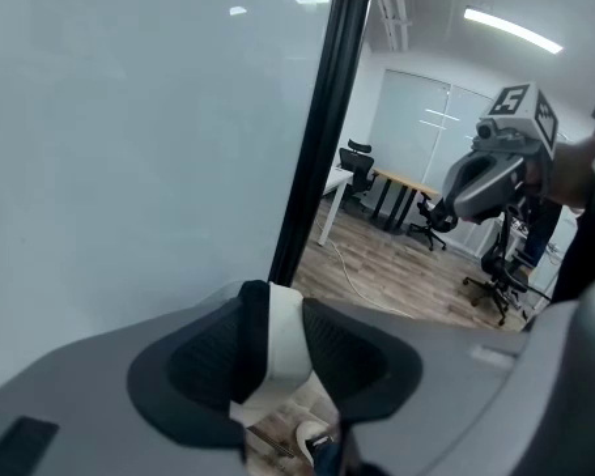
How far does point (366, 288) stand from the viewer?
5.537 feet

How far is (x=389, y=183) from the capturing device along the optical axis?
2.880 m

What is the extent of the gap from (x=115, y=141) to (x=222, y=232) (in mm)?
64

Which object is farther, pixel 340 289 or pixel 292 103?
pixel 340 289

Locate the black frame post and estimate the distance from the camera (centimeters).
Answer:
(319, 130), 12.7 centimeters

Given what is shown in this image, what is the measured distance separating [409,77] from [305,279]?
3441 millimetres

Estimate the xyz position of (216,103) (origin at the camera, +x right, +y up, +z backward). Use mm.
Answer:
(-27, 46, -54)

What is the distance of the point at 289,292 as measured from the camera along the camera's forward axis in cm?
11.5

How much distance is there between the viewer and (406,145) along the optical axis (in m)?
2.856

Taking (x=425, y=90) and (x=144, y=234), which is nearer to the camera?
(x=144, y=234)

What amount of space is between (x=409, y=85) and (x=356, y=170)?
1.737 meters

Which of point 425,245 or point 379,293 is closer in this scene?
point 379,293

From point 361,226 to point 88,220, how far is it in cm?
279.3

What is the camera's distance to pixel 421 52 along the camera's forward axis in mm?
2111

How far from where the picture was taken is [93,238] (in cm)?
3.9

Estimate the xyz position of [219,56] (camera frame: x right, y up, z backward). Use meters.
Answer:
(-0.024, 0.058, -0.044)

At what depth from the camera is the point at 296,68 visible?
80 millimetres

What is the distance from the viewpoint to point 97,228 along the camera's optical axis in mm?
39
